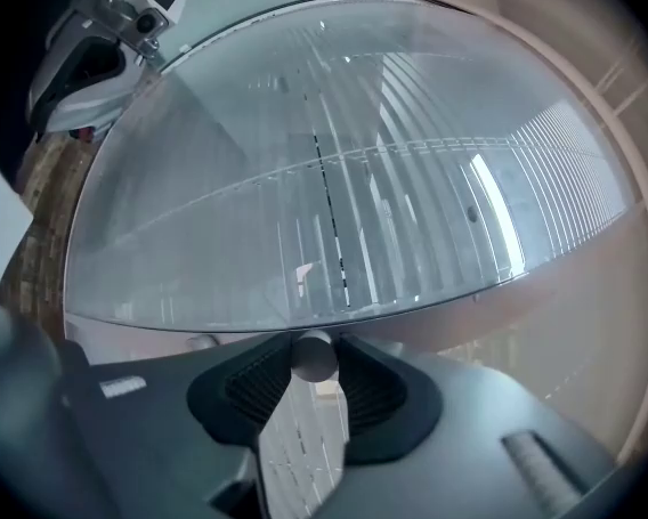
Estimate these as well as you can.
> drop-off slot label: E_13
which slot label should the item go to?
It should go to slot E_13.
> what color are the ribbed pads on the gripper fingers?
black
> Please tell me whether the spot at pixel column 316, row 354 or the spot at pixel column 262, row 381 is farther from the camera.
spot at pixel column 316, row 354
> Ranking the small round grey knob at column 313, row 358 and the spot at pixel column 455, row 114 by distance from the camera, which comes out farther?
spot at pixel column 455, row 114
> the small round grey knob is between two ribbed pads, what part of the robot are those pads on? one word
gripper
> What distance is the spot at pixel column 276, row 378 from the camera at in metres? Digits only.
0.085
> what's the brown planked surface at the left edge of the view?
wood-look floor
